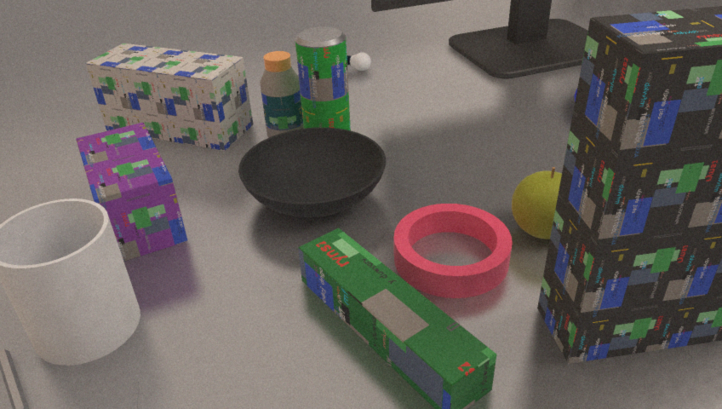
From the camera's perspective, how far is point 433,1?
83.0 centimetres

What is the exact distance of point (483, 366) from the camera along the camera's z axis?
1.289 ft

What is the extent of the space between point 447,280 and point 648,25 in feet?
0.777

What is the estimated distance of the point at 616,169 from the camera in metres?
0.341

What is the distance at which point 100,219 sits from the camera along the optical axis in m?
0.459

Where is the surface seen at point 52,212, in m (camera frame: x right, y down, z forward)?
(-0.235, 0.006, 0.462)

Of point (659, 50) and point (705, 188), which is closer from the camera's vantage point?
point (659, 50)

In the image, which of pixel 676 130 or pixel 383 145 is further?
pixel 383 145

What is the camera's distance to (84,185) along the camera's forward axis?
656 mm

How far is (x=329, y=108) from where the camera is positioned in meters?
0.650

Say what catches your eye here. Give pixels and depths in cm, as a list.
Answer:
- box [174, 94]: 68.5 cm
- can [323, 77]: 62.9 cm
- bottle [280, 95]: 68.5 cm

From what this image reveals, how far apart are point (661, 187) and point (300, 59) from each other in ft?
1.281

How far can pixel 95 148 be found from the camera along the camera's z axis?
0.575 m

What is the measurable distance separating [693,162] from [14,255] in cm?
46.3

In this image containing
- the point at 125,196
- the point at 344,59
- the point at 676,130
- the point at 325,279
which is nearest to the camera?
the point at 676,130

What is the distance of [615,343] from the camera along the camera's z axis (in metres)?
0.430

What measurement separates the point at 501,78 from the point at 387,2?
19.0cm

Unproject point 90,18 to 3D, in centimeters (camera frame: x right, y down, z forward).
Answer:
(-50.7, -34.9, 113.7)
